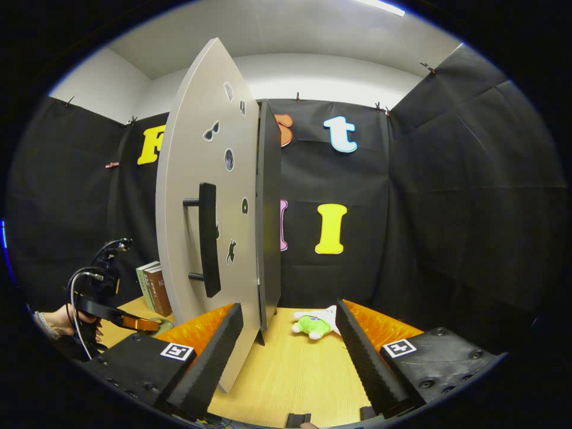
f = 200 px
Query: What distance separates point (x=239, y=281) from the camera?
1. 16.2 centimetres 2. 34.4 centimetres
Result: 2. 34.4 centimetres
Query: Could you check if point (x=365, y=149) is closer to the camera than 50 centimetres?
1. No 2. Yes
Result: 1. No
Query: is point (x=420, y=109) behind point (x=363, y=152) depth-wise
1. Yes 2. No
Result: 2. No
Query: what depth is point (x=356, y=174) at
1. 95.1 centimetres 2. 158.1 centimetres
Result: 1. 95.1 centimetres
